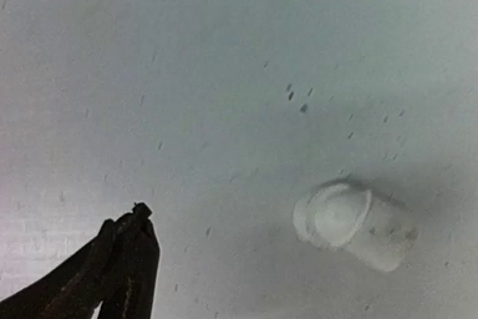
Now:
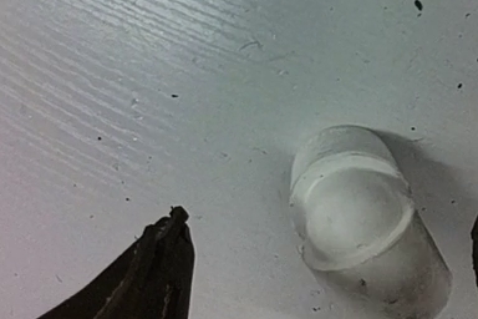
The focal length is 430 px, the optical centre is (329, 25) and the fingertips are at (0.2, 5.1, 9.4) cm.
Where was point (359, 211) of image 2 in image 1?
[346, 203]
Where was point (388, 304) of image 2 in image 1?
[391, 234]
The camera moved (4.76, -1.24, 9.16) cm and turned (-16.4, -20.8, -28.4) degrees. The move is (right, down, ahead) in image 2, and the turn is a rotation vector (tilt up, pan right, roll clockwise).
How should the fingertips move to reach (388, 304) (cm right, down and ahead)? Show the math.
Match in image 1: (391, 234)
Lens distortion: too large to triangulate
Depth by eye ≈ 9.3 cm
Right of the camera ≈ 1.5 cm
Down from the camera ≈ 7.1 cm
From the fingertips = (right, down, depth) - fingertips = (1.5, 7.1, 9.3) - (0.2, 5.1, 9.4) = (1.3, 2.0, -0.1) cm
Would closing now pinch that exact spot? maybe
